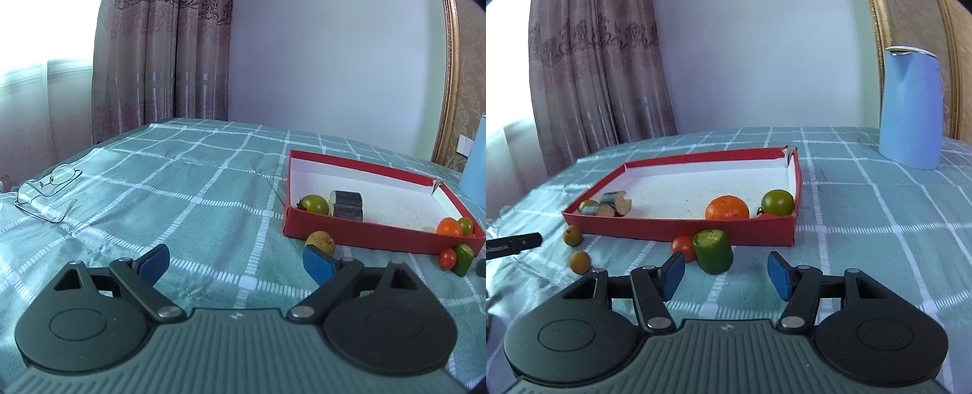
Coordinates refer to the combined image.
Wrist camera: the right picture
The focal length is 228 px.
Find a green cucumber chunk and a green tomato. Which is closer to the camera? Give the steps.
Green cucumber chunk: pixel (713, 251), depth ~ 18.5 cm
Green tomato: pixel (777, 202), depth ~ 22.6 cm
Compare the depths: 18.5 < 22.6
Closer to the camera: green cucumber chunk
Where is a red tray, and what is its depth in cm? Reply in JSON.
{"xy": [680, 228], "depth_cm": 21.7}
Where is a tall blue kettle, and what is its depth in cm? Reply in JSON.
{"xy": [909, 106], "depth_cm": 27.9}
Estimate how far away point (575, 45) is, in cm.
69.1
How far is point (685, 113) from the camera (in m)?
1.35
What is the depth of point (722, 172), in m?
0.37
